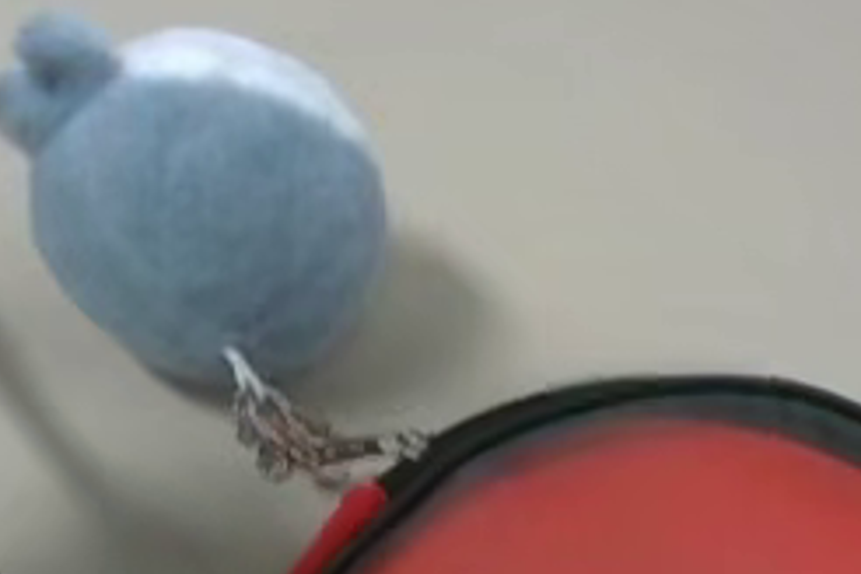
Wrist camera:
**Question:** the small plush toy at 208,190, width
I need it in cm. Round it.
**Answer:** Around 7cm.

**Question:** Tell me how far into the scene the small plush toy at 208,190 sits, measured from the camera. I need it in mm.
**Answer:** Around 271mm.

